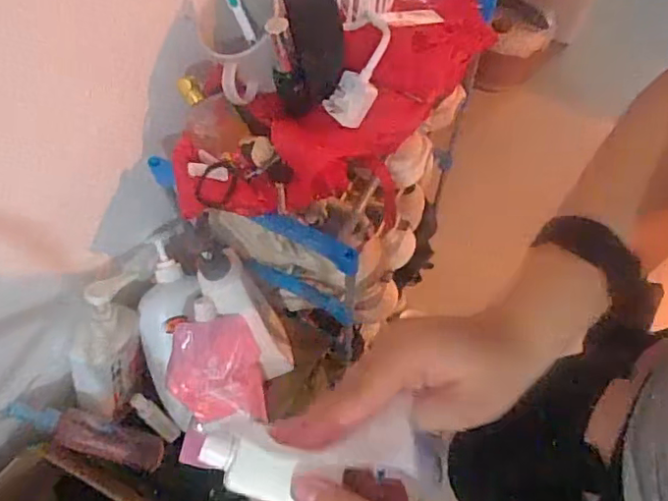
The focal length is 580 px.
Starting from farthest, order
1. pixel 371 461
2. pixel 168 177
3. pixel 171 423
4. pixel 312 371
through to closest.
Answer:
pixel 312 371 → pixel 171 423 → pixel 168 177 → pixel 371 461

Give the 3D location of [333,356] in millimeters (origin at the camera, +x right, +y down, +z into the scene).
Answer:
(-1, 161, 878)

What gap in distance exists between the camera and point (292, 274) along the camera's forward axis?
754 millimetres

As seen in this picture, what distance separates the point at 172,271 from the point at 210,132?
0.734ft

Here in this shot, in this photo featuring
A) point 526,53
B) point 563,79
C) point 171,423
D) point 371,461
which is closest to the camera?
point 371,461

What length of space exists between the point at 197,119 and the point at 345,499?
0.455m

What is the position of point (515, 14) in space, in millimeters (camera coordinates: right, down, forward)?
(524, -684, 1667)

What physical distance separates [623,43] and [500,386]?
81.40 inches

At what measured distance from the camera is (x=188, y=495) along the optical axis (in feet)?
2.366

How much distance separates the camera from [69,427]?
693mm

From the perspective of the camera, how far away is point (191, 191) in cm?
61.6

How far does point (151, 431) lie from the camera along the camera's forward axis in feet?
2.447

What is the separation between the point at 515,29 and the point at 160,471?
1.517 m

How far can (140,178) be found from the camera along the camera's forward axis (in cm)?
69.0

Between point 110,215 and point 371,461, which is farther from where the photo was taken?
point 110,215

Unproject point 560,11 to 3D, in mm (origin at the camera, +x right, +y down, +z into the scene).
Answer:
(721, -762, 1836)

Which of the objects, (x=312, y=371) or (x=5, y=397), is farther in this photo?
(x=312, y=371)

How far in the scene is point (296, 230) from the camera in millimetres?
602

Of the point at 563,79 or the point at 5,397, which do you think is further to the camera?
the point at 563,79

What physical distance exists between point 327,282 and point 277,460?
44.1 centimetres

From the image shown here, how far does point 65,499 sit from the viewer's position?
750 millimetres

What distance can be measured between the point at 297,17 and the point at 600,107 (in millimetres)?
1662

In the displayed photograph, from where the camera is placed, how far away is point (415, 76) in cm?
60.9
